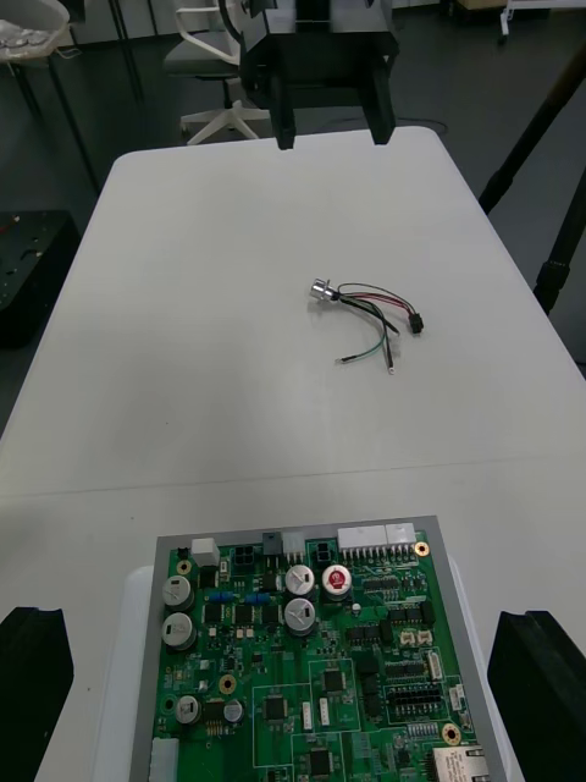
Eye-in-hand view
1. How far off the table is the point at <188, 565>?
14.7 cm
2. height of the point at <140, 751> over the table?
14.8 cm
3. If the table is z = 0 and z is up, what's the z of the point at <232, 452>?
0.0 cm
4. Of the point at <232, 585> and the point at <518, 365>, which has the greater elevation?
the point at <232, 585>
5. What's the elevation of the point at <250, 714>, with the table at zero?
14.2 cm
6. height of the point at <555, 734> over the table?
35.7 cm
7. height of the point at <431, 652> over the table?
14.7 cm
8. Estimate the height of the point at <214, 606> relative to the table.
14.6 cm
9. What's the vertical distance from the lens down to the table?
45.6 cm
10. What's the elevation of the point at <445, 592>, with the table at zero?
14.5 cm
